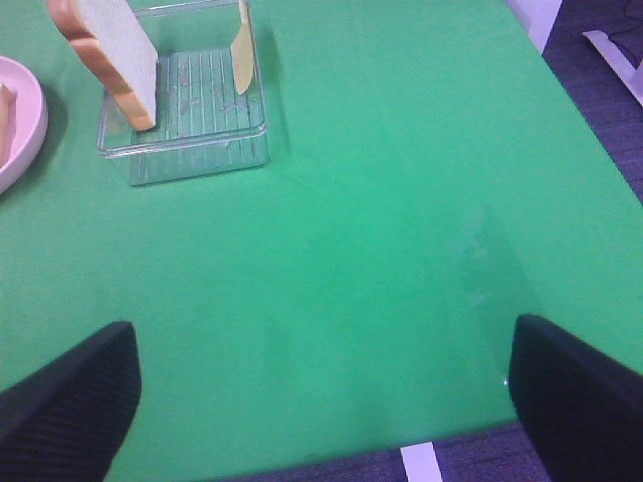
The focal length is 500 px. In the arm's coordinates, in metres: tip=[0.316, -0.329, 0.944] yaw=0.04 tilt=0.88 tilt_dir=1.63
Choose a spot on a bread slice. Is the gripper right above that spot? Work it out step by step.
Bread slice: pixel (101, 29)
Where the gripper would land: (319, 446)
Gap right in the picture ≈ -0.167 m
Gap up in the picture ≈ 0.291 m
Picture right, in the arm's axes = (cos(yaw), sin(yaw)) = (cos(0.04), sin(0.04)) = (0.999, 0.040)
Picture up, in the arm's axes = (-sin(yaw), cos(yaw)) = (-0.040, 0.999)
Move = gap right · picture right + gap up · picture up = -0.167 · (0.999, 0.040) + 0.291 · (-0.040, 0.999) = (-0.178, 0.284) m
Goal = tip + move = (0.316, -0.329) + (-0.178, 0.284) = (0.138, -0.045) m
Length of the move = √((-0.178)² + 0.284²) = 0.335 m
Lined up (within 0.02 m)? 0.335 ≥ 0.02, so no
